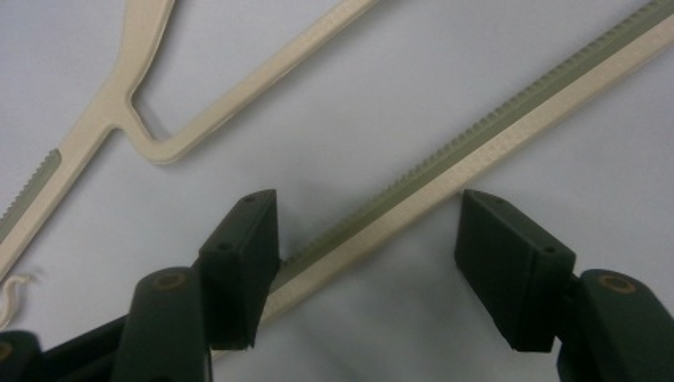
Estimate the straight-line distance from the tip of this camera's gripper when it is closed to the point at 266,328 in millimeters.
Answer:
50

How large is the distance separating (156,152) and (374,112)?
0.072m

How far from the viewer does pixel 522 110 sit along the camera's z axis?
4.01 inches

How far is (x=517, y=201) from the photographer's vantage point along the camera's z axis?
0.340 feet

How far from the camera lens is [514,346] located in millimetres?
68

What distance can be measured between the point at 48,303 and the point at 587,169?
0.600 feet

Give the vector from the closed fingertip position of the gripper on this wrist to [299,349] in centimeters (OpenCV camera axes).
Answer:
(-2.1, 4.5, 0.0)

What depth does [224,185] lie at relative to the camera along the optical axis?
0.371 feet

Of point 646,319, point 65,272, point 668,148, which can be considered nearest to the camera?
point 646,319

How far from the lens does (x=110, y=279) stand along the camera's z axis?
0.389ft

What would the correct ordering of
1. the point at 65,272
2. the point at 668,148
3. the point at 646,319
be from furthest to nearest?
1. the point at 65,272
2. the point at 668,148
3. the point at 646,319

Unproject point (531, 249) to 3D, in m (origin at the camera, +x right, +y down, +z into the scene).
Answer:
(0.037, 0.011, 0.064)

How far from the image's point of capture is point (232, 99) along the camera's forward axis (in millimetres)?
109

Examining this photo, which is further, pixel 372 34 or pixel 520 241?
pixel 372 34

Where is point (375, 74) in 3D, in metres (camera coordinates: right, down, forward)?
(0.012, -0.036, 0.106)

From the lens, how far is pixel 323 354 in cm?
11.2

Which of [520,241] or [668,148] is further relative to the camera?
[668,148]

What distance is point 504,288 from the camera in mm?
71

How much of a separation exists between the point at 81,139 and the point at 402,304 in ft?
0.395

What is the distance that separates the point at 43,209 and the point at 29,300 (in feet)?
0.111

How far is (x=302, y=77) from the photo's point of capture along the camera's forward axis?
0.109 meters

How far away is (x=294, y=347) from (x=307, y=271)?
0.086 ft

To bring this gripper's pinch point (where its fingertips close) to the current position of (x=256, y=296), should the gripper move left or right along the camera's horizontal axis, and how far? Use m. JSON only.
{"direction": "left", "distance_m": 0.026}

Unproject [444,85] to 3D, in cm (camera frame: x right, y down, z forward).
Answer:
(3.3, -3.2, 10.5)

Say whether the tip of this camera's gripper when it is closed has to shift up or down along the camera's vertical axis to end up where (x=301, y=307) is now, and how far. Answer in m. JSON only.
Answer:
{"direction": "down", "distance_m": 0.031}

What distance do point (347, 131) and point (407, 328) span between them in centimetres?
6.5

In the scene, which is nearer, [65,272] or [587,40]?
[587,40]
